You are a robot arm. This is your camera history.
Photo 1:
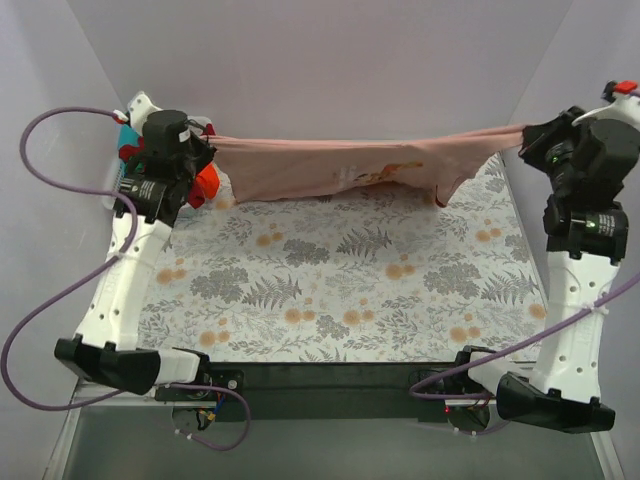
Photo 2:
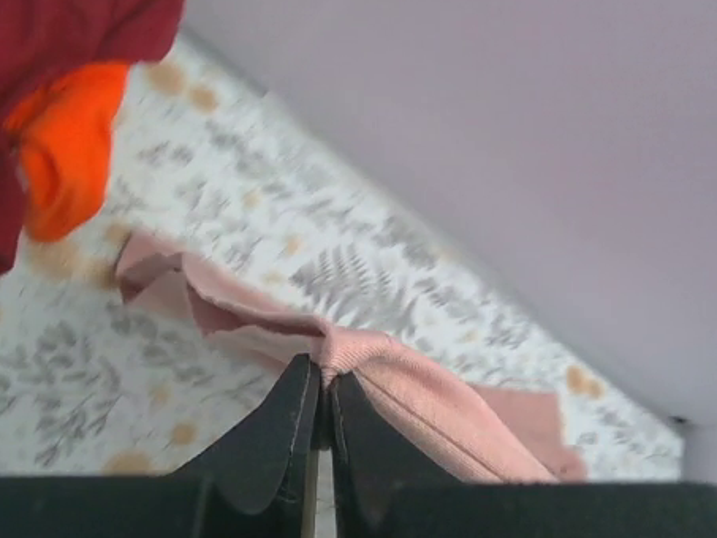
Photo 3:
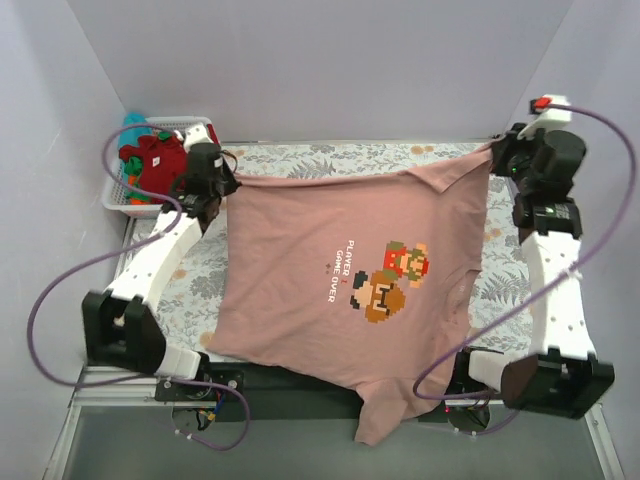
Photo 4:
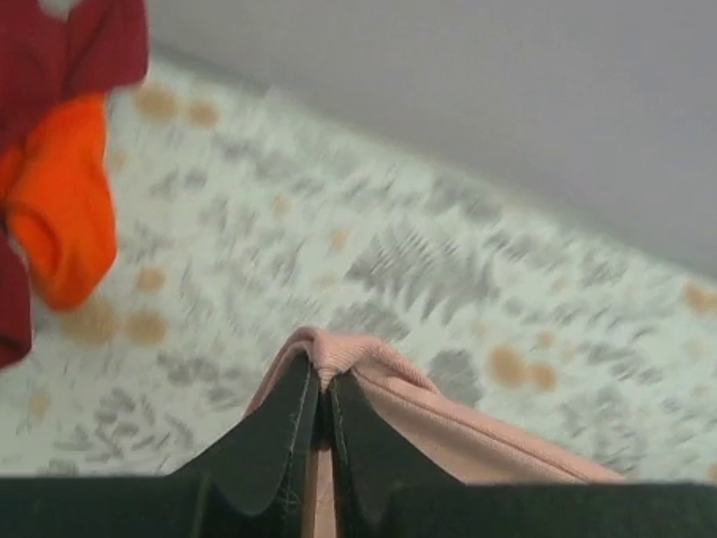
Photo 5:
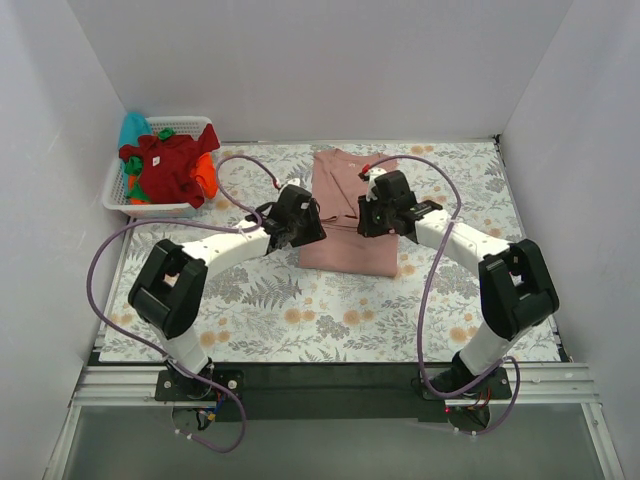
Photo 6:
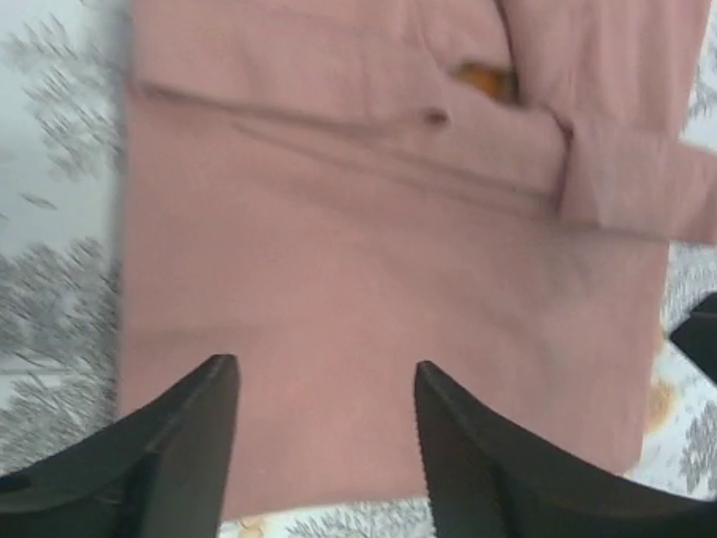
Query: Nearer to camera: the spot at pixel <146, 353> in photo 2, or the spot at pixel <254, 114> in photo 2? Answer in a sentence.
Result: When the spot at pixel <146, 353> in photo 2 and the spot at pixel <254, 114> in photo 2 are compared by distance to the camera, the closer is the spot at pixel <146, 353> in photo 2.
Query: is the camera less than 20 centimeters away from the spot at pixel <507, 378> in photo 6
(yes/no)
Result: no
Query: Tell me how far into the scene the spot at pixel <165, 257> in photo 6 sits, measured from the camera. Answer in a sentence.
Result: The spot at pixel <165, 257> in photo 6 has a depth from the camera of 20.2 centimeters.
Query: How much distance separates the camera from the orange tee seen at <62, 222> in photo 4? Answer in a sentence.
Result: The camera's distance to the orange tee seen at <62, 222> in photo 4 comes out to 34.2 centimeters.
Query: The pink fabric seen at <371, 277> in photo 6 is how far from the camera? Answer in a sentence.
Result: The pink fabric seen at <371, 277> in photo 6 has a depth from the camera of 23.7 centimeters.
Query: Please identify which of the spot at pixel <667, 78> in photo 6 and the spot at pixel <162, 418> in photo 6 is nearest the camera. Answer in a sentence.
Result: Out of the spot at pixel <667, 78> in photo 6 and the spot at pixel <162, 418> in photo 6, closest to the camera is the spot at pixel <162, 418> in photo 6.
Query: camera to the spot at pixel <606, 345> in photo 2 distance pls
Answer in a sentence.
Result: The camera depth at the spot at pixel <606, 345> in photo 2 is 83.5 centimeters.
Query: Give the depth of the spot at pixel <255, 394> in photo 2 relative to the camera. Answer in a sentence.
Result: Seen from the camera, the spot at pixel <255, 394> in photo 2 lies at a depth of 53.9 centimeters.
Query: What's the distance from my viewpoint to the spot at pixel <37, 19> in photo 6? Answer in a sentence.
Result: From where the picture was taken, the spot at pixel <37, 19> in photo 6 is about 17.9 centimeters away.
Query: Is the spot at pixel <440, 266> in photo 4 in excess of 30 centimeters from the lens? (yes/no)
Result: yes
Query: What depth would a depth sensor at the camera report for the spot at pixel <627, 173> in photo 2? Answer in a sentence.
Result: The range from the camera to the spot at pixel <627, 173> in photo 2 is 58.7 centimeters.
